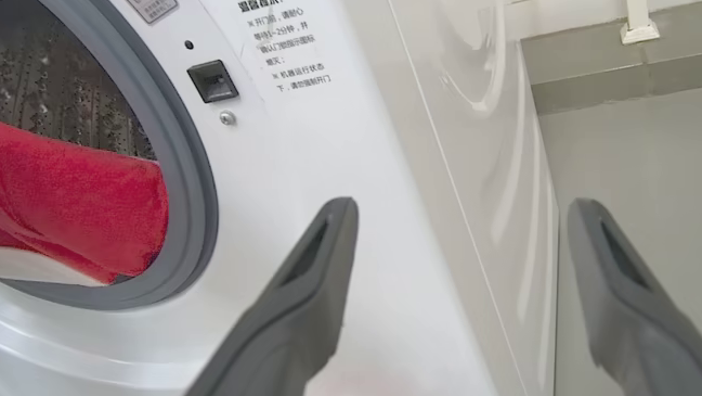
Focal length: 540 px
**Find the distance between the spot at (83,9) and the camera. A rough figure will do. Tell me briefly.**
The spot at (83,9) has a depth from the camera of 29 centimetres.

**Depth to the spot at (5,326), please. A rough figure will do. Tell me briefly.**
The distance from the camera to the spot at (5,326) is 54 centimetres.

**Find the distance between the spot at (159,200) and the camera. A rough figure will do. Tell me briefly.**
The depth of the spot at (159,200) is 38 centimetres.

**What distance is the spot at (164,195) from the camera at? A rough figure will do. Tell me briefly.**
From the viewpoint of this photo, the spot at (164,195) is 38 centimetres away.

